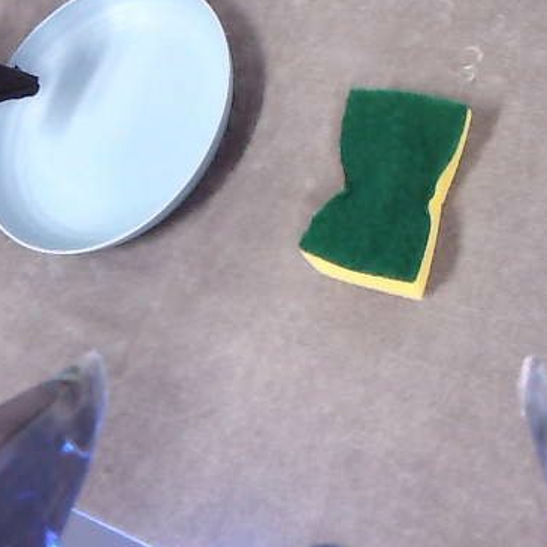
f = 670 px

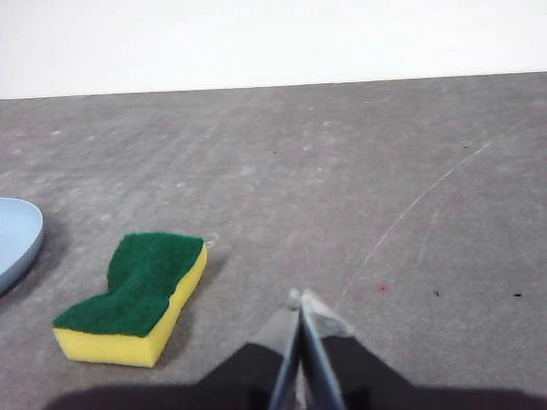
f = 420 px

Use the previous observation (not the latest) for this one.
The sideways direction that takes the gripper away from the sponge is left.
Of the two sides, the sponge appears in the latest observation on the left.
